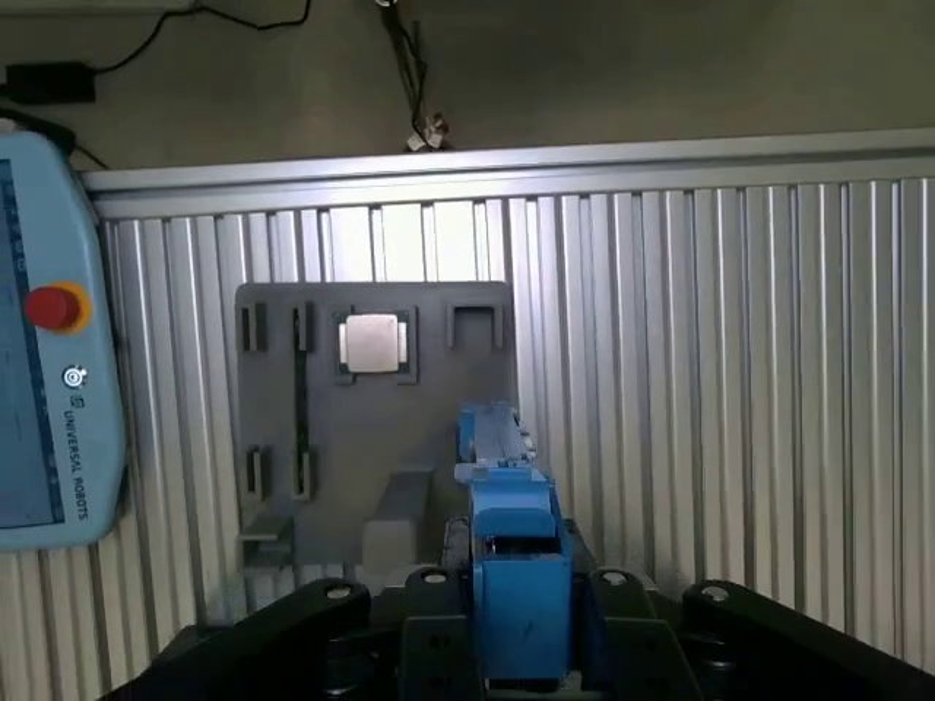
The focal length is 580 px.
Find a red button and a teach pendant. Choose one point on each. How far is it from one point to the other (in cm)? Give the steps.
Red button: pixel (56, 307), depth ~ 38.3 cm
Teach pendant: pixel (43, 380), depth ~ 40.4 cm
Offset across the image ~ 5.6 cm
Depth offset = 40.4 - 38.3 = 2.1 cm
Straight-line distance = sqrt(offset across the image**2 + depth offset**2) = sqrt(5.6**2 + 2.1**2) = 6.0 cm
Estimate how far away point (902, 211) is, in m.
0.440
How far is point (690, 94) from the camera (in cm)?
121.3
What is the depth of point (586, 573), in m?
0.114
